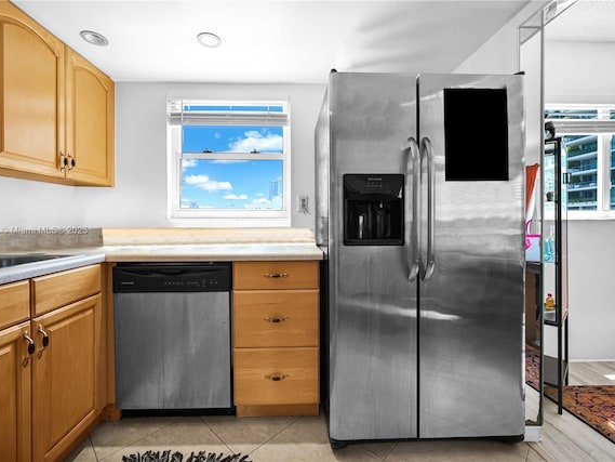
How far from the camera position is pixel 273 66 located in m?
2.34

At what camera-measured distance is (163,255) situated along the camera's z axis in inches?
72.1

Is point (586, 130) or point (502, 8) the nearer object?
point (502, 8)

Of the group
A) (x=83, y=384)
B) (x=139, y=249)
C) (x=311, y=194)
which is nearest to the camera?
(x=83, y=384)

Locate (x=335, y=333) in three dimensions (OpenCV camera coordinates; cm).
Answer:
(13, 47, 164)

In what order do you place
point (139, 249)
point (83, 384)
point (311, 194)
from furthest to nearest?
point (311, 194) → point (139, 249) → point (83, 384)

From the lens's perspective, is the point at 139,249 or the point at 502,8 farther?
the point at 139,249

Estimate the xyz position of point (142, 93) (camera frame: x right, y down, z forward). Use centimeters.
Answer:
(-120, -100, 254)

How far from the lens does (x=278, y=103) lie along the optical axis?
266cm

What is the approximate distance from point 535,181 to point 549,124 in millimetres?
434

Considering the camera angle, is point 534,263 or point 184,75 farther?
point 184,75

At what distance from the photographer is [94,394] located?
1.71 meters

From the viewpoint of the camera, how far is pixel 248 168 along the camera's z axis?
106 inches

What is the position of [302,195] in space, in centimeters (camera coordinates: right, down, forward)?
(-4, -26, 264)

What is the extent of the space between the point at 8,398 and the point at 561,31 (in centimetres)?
369

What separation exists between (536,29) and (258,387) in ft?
7.41

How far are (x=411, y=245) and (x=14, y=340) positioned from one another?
5.17 feet

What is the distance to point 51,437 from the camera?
1.39 m

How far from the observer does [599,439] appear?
1.78 meters

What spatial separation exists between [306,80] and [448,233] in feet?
5.18

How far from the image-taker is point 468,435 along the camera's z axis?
1.69m

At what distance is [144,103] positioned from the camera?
2.55 metres

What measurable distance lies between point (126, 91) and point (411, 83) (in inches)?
79.5
